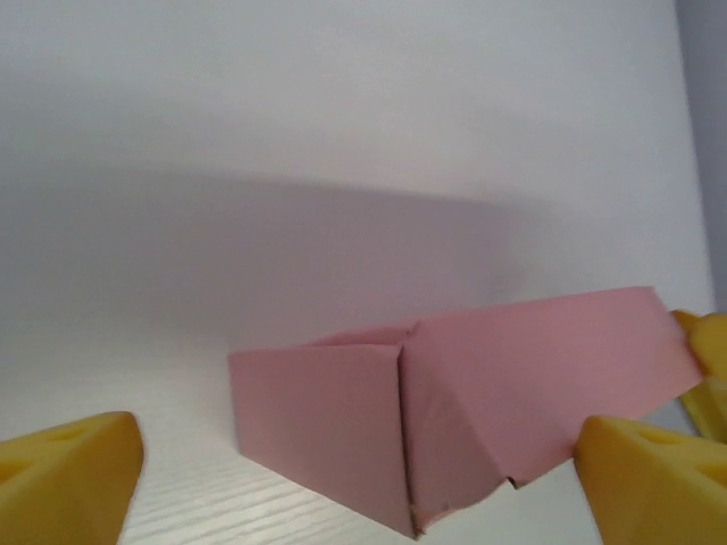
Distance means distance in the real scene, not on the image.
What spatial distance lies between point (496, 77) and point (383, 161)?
131 mm

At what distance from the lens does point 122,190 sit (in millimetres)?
157

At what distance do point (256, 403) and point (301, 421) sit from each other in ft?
0.10

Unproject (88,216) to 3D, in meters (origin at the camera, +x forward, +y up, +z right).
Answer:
(0.150, 0.019, -0.092)

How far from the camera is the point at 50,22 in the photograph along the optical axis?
0.15 m

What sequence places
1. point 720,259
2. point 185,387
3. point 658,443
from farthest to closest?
point 720,259 > point 185,387 > point 658,443

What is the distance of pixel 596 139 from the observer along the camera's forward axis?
0.39 meters

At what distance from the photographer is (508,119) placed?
30.7 cm

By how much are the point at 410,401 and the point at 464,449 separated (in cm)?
1.5

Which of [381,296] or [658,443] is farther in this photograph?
[381,296]

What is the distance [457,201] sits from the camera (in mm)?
266

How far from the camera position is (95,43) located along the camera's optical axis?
6.13 inches

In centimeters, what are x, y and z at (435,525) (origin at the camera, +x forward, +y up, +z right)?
(23.7, -13.5, 4.1)

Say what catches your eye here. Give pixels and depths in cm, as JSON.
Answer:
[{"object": "white table", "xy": [342, 136], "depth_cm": 21.9}, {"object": "folded pink box", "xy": [477, 409], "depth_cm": 9.3}]

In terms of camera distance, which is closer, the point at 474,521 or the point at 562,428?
the point at 562,428

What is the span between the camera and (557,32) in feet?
1.19

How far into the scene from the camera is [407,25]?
25.4cm

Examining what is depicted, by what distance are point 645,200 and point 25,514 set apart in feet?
1.70
